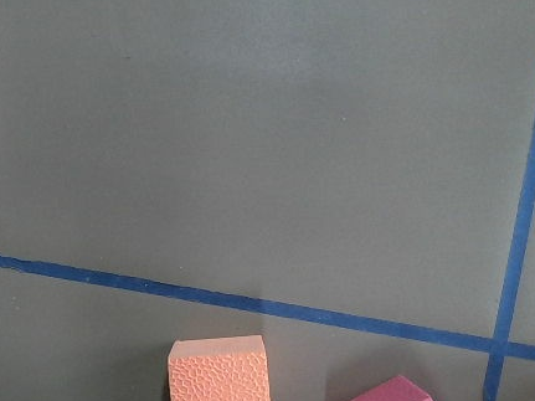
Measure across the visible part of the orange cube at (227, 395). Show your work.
Actual span ≈ 5.8 cm
Endpoints: (170, 400), (268, 393)
Span in pixels = √((268 − 170)² + (400 − 393)²) = 98 px
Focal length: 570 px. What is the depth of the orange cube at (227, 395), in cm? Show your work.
Distance from the camera = focal length × actual span / span in pixels = 570 × 5.8 / 98 = 33.7 cm
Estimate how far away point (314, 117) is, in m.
0.393
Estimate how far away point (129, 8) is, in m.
0.398
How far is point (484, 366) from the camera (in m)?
0.391
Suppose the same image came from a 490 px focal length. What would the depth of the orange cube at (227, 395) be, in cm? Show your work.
Distance from the camera = focal length × actual span / span in pixels = 490 × 5.8 / 98 = 29.0 cm
